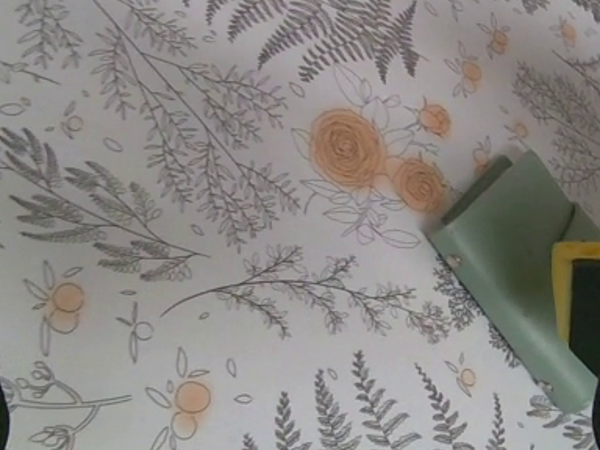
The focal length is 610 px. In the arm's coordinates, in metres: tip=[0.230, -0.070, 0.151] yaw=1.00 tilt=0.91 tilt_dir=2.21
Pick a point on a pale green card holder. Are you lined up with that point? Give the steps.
Pale green card holder: at (497, 236)
Spot straight below the gripper: (128, 403)
Offset right in the picture: about 0.157 m
Offset up in the picture: about 0.071 m
Picture right, in the arm's axes = (cos(yaw), sin(yaw)) = (cos(1.00), sin(1.00)) = (0.540, 0.841)
Picture up, in the arm's axes = (-sin(yaw), cos(yaw)) = (-0.841, 0.540)
Move = offset right * picture right + offset up * picture up = 0.157 * (0.540, 0.841) + 0.071 * (-0.841, 0.540) = (0.025, 0.170) m
Goal = tip + move = (0.230, -0.070) + (0.025, 0.170) = (0.255, 0.100) m
Distance to move = sqrt(0.025^2 + 0.170^2) = 0.172 m
Lined up (within 0.02 m)? 0.172 >= 0.02, so no
